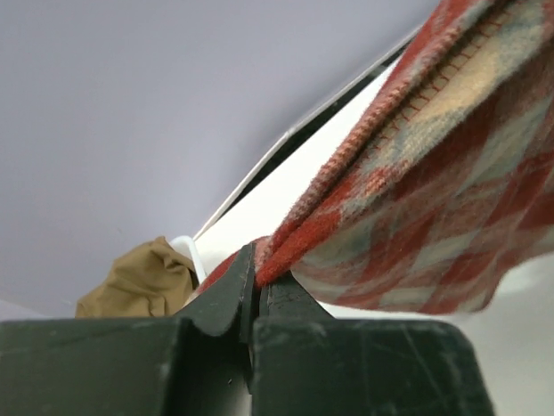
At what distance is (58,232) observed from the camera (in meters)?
0.613

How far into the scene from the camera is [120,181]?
2.095ft

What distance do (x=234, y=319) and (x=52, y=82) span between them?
584mm

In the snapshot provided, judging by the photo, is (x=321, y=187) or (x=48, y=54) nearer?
(x=321, y=187)

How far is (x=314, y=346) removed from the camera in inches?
1.27

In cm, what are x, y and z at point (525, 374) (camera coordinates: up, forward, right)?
(-18.4, 37.8, 27.5)

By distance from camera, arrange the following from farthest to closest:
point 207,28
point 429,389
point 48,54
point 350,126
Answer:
point 350,126
point 207,28
point 48,54
point 429,389

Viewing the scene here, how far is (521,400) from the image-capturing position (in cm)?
36.7

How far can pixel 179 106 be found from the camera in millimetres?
641

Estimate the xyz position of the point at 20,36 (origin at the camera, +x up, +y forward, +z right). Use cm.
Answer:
(23.3, 47.3, -34.8)

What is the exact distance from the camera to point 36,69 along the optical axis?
1.632 ft

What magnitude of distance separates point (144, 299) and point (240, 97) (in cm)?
43.0

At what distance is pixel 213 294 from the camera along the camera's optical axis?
0.298ft

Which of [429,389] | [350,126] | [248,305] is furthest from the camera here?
[350,126]

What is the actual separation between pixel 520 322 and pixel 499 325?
0.023 meters

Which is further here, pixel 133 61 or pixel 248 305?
pixel 133 61

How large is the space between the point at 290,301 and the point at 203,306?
21 millimetres

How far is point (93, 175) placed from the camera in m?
0.606

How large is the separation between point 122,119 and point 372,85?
1.745 feet

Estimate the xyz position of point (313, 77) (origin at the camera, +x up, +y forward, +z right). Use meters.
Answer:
(0.291, 0.779, 0.080)

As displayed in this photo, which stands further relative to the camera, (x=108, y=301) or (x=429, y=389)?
(x=108, y=301)

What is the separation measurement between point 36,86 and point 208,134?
0.293 metres

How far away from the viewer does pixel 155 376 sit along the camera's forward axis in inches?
1.26
